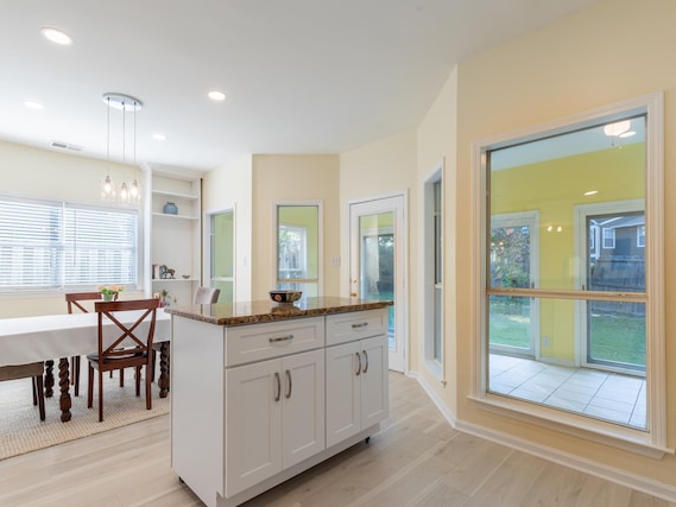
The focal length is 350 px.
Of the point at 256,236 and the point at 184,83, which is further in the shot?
the point at 256,236

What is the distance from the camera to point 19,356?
2465 millimetres

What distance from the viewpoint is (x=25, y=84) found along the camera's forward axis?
9.45ft

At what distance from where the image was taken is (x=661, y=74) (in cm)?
201

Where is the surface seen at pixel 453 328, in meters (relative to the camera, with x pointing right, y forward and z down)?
(0.93, 2.89, 0.61)

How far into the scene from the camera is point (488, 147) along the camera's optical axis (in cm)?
268

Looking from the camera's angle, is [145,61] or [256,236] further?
[256,236]

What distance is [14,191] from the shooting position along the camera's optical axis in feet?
14.0

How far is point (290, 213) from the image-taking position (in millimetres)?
4981

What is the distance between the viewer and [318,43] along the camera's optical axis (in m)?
2.50

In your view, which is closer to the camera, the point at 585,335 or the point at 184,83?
the point at 585,335

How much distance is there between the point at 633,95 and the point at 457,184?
1.10 m

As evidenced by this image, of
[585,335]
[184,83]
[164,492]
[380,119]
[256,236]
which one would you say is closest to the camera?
[164,492]

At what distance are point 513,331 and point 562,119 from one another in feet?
5.00

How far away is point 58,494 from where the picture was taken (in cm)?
183

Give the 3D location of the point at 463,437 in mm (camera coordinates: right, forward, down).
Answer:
(912, 2608, 1341)

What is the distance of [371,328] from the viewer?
246 cm

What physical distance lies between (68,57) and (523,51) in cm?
327

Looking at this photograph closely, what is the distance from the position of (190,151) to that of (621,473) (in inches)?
208

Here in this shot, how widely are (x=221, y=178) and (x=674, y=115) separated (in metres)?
5.12

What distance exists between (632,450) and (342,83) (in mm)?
3219

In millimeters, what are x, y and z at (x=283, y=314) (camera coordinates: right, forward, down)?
(-296, 1877, 325)

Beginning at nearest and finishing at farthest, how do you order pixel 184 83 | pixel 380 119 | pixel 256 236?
pixel 184 83, pixel 380 119, pixel 256 236
